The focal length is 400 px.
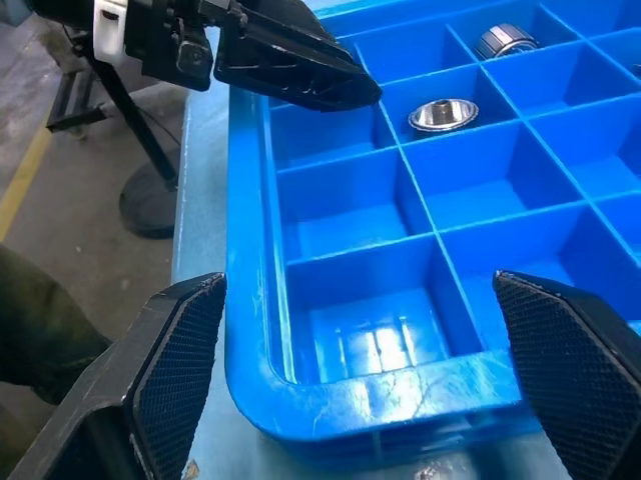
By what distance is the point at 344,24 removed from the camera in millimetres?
220

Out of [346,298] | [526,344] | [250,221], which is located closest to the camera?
[526,344]

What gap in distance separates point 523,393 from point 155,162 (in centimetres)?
122.4

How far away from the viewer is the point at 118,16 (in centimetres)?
13.8

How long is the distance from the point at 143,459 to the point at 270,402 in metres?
0.033

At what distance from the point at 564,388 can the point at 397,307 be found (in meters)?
0.092

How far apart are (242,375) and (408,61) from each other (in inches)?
8.25

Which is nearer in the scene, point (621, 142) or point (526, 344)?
point (526, 344)

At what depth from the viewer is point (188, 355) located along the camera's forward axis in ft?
0.254

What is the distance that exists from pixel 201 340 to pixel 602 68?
0.214 meters

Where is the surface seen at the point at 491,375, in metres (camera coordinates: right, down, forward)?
(0.040, 0.030, 0.090)

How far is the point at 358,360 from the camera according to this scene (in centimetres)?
15.5

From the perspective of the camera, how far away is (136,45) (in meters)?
0.144

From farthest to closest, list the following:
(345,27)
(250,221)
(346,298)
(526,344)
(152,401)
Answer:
(345,27)
(346,298)
(250,221)
(526,344)
(152,401)

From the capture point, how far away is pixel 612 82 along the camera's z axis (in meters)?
0.181

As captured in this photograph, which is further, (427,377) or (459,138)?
(459,138)

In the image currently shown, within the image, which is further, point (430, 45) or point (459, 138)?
point (430, 45)

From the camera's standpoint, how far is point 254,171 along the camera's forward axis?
0.459ft

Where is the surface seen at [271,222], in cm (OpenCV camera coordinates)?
(-1.5, -0.7, 13.5)

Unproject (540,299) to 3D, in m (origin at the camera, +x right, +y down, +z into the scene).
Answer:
(0.046, 0.012, 0.081)

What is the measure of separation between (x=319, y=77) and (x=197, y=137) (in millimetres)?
144

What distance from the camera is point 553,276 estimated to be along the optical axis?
15.9 centimetres

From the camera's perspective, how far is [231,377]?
9.5 centimetres
